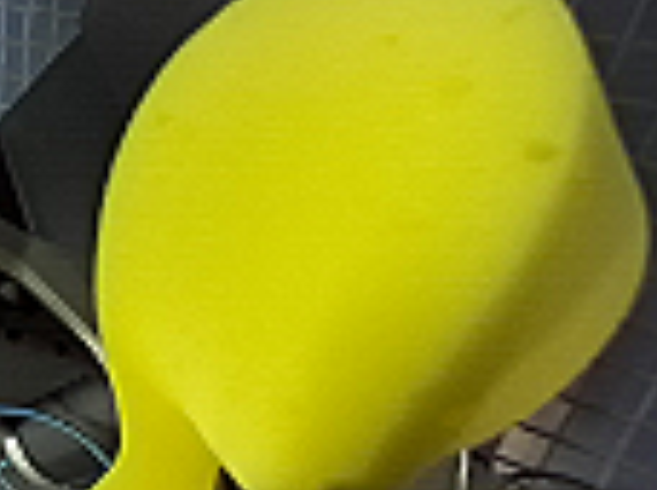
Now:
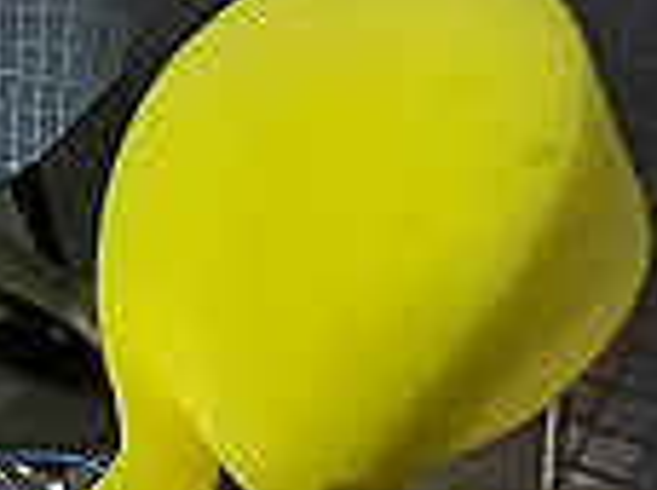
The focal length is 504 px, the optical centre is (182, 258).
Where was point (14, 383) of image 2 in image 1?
out of view
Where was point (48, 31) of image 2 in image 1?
out of view
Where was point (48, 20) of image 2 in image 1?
out of view
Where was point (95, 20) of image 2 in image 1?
out of view
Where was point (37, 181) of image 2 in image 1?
out of view
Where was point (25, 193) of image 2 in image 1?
out of view
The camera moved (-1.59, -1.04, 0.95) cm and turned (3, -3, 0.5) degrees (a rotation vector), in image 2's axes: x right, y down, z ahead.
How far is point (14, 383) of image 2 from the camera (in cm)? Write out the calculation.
Match in image 1: out of view, so can't triangulate
Estimated depth ~ 28.6 cm
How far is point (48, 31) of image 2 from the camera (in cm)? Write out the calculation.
Match in image 1: out of view, so can't triangulate
Estimated depth ~ 80.2 cm
